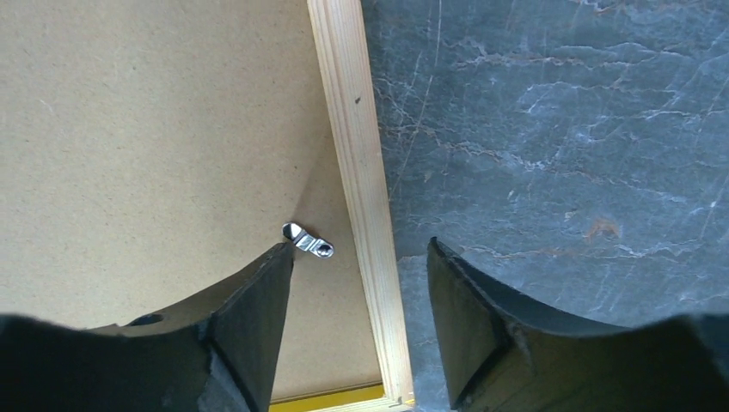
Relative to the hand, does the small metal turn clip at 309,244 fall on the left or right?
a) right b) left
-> b
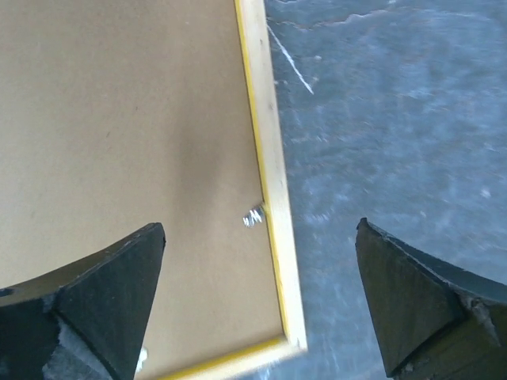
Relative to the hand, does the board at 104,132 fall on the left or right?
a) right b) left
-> b
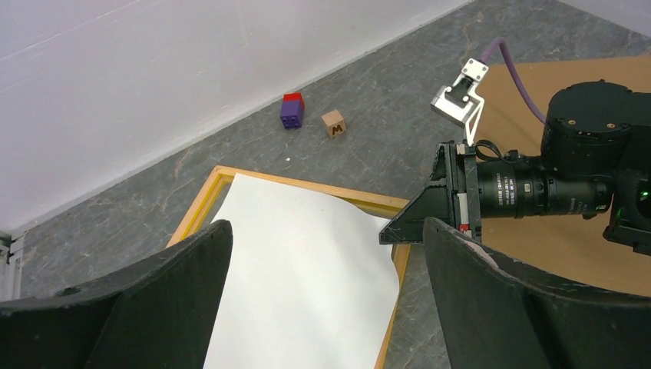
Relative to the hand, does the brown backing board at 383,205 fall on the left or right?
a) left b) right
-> b
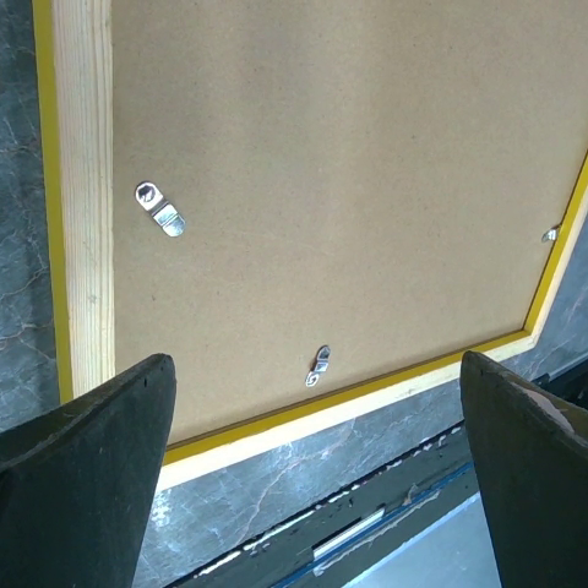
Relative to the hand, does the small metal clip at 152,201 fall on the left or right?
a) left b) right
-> a
